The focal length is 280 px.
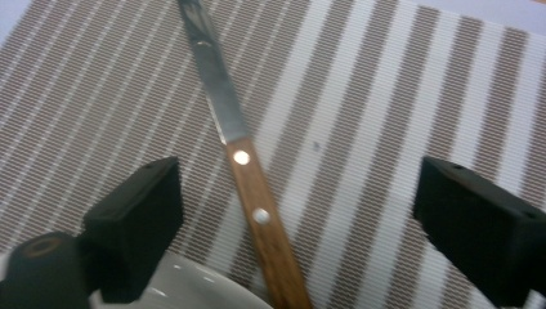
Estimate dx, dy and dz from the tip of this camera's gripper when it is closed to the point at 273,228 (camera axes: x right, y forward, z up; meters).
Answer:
(-0.008, 0.013, -0.027)

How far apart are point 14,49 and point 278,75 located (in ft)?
0.485

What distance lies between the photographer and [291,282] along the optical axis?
120mm

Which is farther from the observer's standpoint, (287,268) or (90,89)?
(90,89)

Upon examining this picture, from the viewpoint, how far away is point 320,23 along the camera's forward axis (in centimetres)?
15.1

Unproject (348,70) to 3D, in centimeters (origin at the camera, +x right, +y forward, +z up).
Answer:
(3.9, 14.4, 4.3)

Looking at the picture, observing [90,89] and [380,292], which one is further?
[90,89]

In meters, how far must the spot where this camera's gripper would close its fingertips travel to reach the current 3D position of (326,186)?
0.026

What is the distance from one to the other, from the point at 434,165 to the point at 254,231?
77 mm

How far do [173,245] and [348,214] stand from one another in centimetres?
8.1

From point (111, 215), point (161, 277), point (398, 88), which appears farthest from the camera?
point (398, 88)

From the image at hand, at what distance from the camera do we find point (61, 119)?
0.144 m

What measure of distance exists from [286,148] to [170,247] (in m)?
0.071

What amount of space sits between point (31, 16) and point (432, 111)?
0.226 m

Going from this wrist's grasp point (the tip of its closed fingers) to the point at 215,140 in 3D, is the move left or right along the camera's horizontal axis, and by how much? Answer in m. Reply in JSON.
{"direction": "left", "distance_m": 0.037}

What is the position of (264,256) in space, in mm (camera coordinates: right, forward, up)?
(-3, 122, -45)

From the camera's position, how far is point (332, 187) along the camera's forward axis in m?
0.131

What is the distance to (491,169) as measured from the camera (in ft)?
0.429

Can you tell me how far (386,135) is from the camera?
0.445ft

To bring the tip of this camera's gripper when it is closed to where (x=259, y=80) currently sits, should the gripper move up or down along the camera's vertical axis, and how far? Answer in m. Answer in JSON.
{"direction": "up", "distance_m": 0.045}

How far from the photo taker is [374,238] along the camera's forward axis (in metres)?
0.125

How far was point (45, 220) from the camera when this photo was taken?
132mm

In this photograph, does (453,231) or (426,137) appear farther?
(426,137)

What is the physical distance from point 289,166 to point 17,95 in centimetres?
14.9

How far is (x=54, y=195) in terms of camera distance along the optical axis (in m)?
0.135

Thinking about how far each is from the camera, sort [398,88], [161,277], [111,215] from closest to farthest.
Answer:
1. [111,215]
2. [161,277]
3. [398,88]

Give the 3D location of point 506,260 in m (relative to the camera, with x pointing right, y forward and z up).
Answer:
(0.052, 0.061, -0.024)
